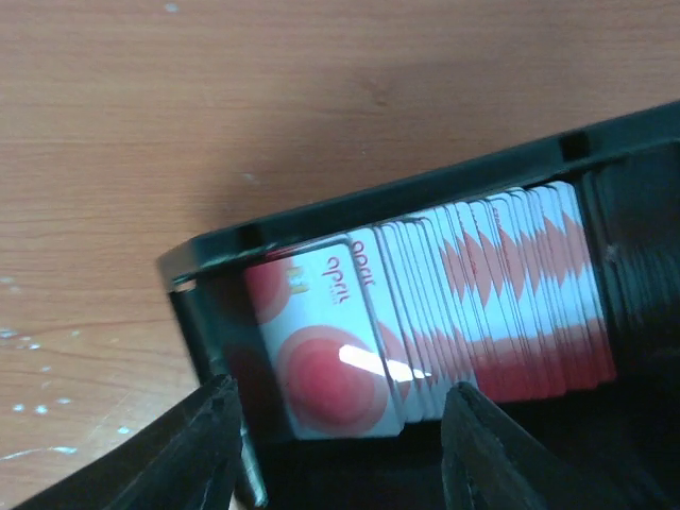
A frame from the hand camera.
What is the maximum extent of the card at (317,332)? Answer: about 0.084 meters
What is the distance between the camera and the card at (317,332)? Answer: about 0.180 meters
